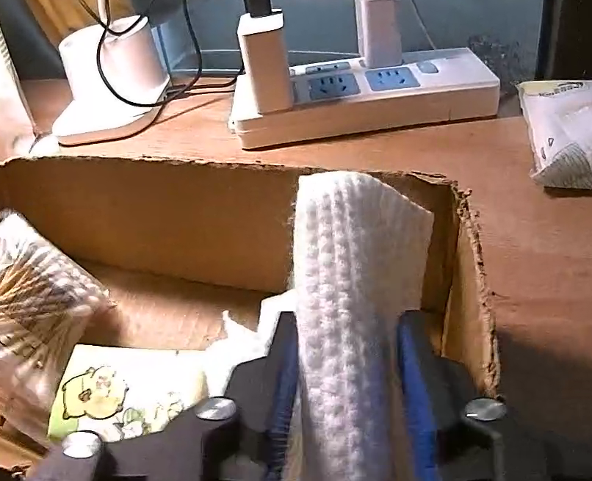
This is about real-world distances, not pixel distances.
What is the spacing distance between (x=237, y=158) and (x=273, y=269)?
0.13 meters

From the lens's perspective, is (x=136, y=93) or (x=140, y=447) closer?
(x=140, y=447)

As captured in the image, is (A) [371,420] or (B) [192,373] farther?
(B) [192,373]

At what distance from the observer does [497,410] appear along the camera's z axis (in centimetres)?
7.7

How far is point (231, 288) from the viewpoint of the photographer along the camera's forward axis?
0.22 meters

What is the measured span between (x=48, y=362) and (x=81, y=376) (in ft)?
0.10

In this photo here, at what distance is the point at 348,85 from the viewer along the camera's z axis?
11.74 inches

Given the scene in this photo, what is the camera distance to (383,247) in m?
0.12

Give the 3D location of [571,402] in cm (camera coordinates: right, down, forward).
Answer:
(10.8, 6.8, 14.9)

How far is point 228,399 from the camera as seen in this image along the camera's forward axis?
0.09 m

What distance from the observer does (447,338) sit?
165mm

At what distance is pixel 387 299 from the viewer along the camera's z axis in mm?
116

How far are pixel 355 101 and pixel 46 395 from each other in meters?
0.25

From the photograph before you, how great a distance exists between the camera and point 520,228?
21.9 cm

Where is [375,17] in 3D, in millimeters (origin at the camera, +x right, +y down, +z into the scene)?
(54, -158, 290)

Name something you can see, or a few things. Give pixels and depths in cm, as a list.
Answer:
- small cartoon packet (112, 397): 15.4 cm
- white textured cloth (355, 312): 10.8 cm
- torn cardboard box (134, 186): 19.6 cm
- power strip (370, 99): 28.5 cm

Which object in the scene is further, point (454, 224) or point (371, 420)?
point (454, 224)

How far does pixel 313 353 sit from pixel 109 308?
150 millimetres
